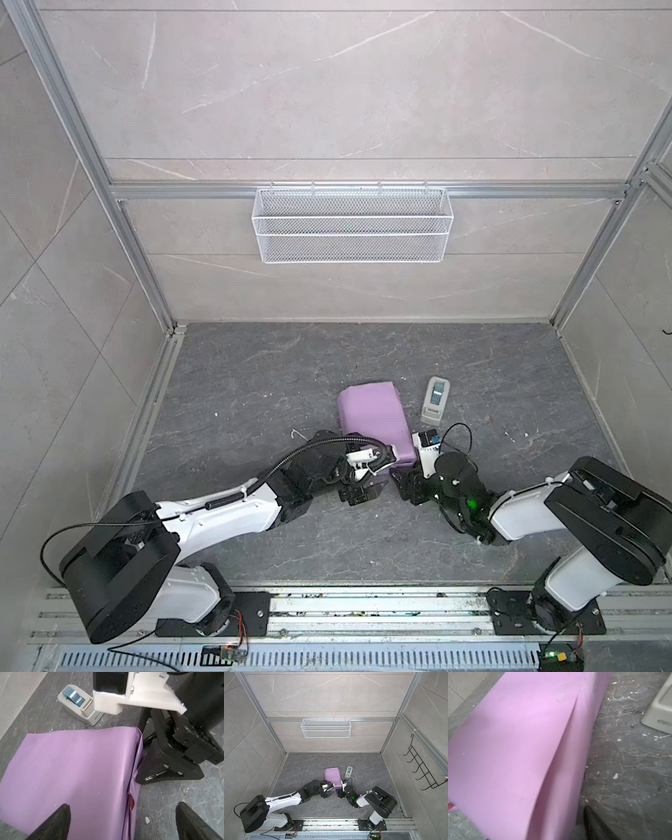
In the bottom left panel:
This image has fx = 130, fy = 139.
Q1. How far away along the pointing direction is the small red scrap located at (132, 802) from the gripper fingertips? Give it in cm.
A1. ~4.3 centimeters

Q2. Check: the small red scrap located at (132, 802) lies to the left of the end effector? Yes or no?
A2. no

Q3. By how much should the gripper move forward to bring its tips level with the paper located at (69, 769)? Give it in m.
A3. ~0.073 meters

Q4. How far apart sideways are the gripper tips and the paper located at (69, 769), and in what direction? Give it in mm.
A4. left: 69 millimeters

